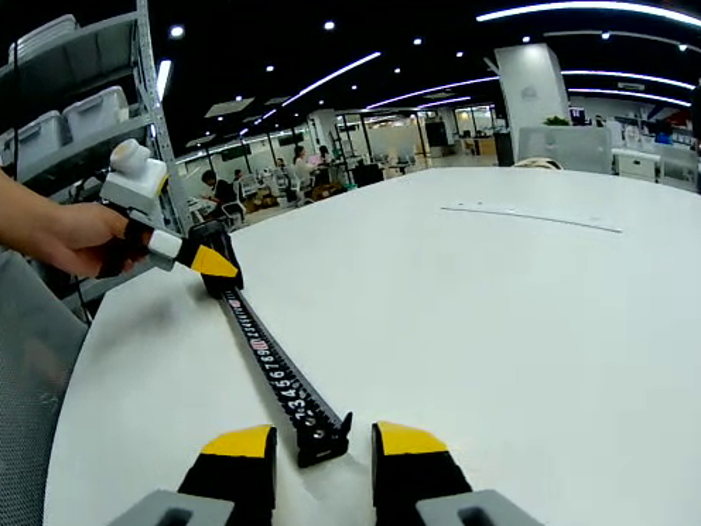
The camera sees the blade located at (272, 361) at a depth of 17.4 centimeters.
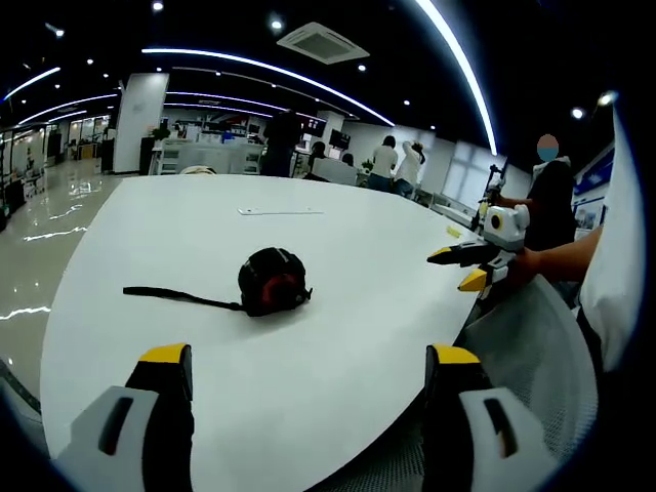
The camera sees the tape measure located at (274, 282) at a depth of 25.5 centimeters.
